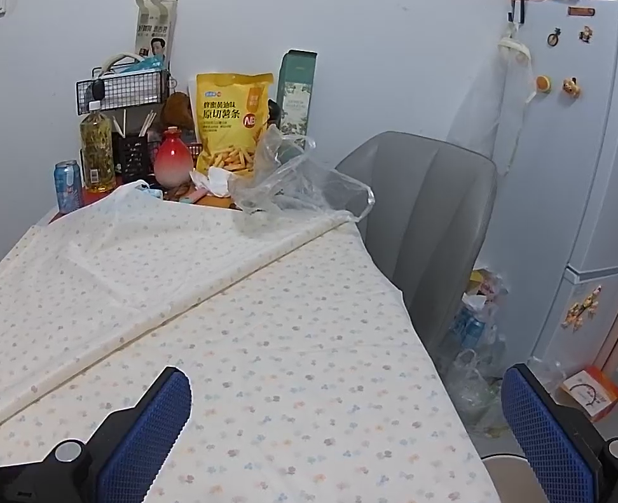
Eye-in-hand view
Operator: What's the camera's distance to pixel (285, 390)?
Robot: Roughly 15.4in from the viewpoint.
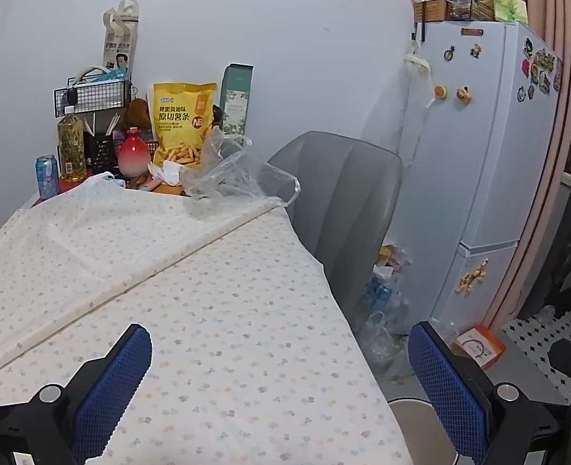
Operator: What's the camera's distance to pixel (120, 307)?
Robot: Roughly 16.3in from the viewpoint.
